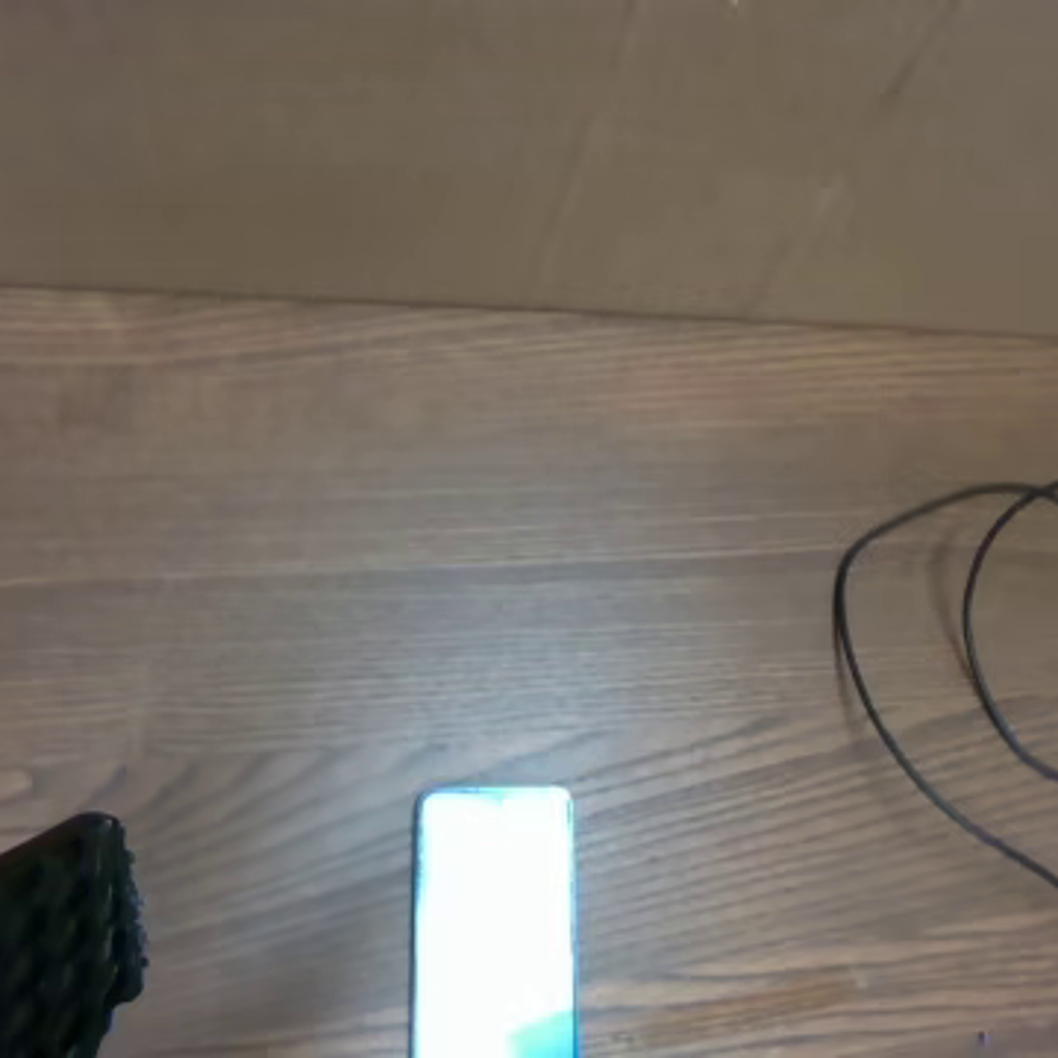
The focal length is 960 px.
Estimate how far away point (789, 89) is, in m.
0.452
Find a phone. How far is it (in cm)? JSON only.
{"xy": [495, 853], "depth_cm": 45.9}
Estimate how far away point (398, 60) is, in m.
0.408
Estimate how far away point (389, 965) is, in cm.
43.7
